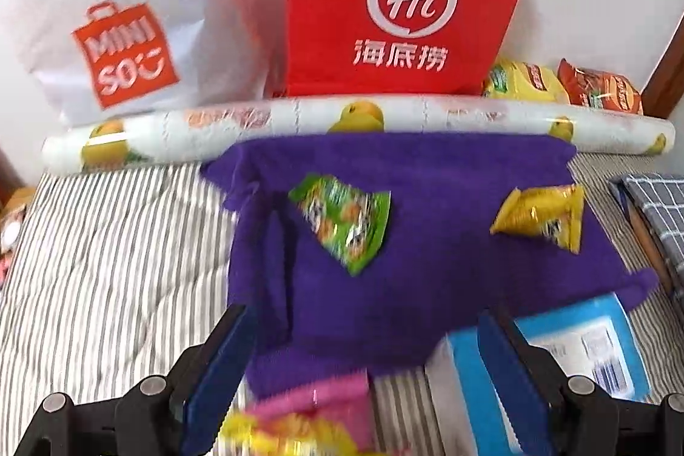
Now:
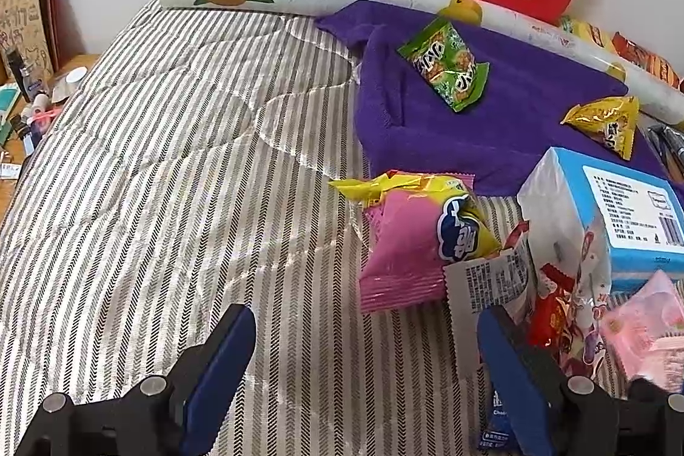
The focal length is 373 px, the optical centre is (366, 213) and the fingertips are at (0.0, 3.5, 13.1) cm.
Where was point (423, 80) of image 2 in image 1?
[314, 238]
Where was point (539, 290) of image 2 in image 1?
out of view
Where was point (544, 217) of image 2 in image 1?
[446, 407]
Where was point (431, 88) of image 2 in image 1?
[323, 250]
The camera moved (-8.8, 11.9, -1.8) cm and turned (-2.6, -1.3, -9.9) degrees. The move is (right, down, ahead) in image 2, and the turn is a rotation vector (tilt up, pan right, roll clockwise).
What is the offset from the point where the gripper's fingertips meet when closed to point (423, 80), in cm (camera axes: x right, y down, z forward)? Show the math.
Match in image 1: (314, 238)
Lens distortion: small
With the camera's turn undone = (314, 238) rotated by (2.6, 1.3, 9.9) degrees = (321, 213)
Parallax in y = 213 - 80 = 133 px
Pixels from centre = 213 - 213 = 0 px
Depth = (focal length * move down - pixels from centre * move ahead) / parallax = (373 * 11.9 - 0 * (-1.8)) / 133 = (4438.7 - 0) / 133 = 4438.7 / 133 = 33.4 cm
Right of the camera ~ 5.4 cm
Down from the camera ~ -12.6 cm
From the fingertips = (right, down, depth) - fingertips = (5.4, -12.6, 33.4) - (0.0, 3.5, 13.1) = (5.4, -16.1, 20.3) cm
Would closing now pinch that exact spot? no
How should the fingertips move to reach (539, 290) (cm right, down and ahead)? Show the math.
Match in image 1: out of view, so can't triangulate
Estimated depth ~ 20.1 cm
Right of the camera ~ 10.2 cm
Down from the camera ~ 4.6 cm
From the fingertips = (right, down, depth) - fingertips = (10.2, 4.6, 20.1) - (0.0, 3.5, 13.1) = (10.2, 1.1, 7.0) cm
Would closing now pinch that exact spot? no
